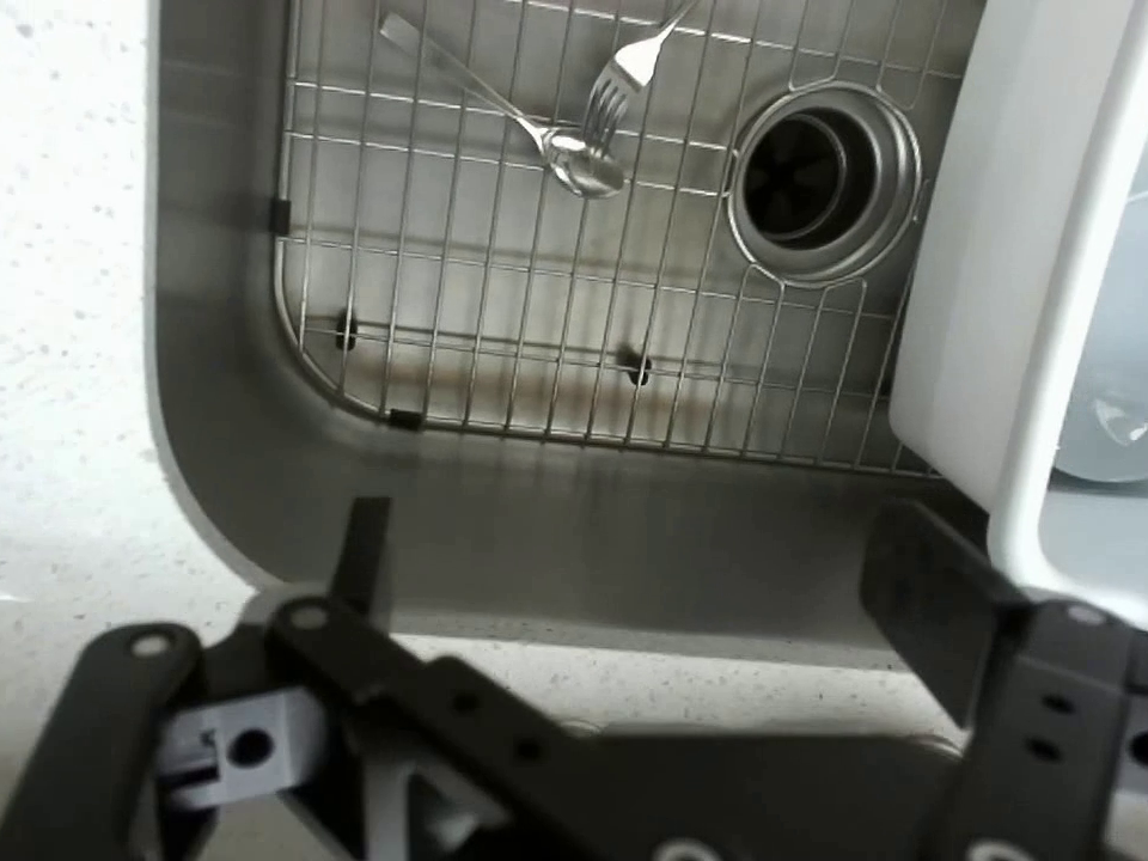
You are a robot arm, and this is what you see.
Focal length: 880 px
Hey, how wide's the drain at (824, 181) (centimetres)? Just about 11.5 centimetres.
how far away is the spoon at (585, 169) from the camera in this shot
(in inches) Its depth is about 20.5 inches.
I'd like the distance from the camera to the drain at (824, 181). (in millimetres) 563 millimetres, roughly.
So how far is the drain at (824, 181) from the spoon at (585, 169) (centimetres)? Estimated: 16.5 centimetres.
